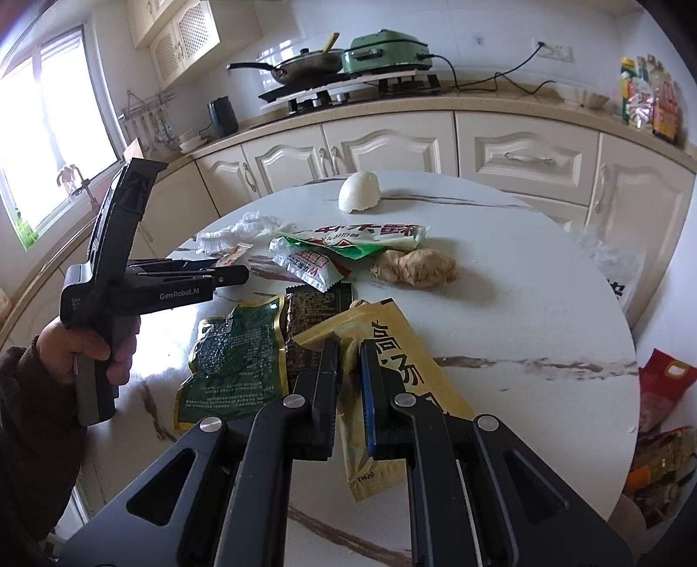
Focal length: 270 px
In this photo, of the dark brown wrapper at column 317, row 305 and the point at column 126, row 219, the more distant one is the dark brown wrapper at column 317, row 305.
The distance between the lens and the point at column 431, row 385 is 114 millimeters.
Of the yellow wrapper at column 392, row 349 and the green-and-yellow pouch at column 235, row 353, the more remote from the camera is the green-and-yellow pouch.
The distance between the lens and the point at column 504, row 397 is 117 millimeters.
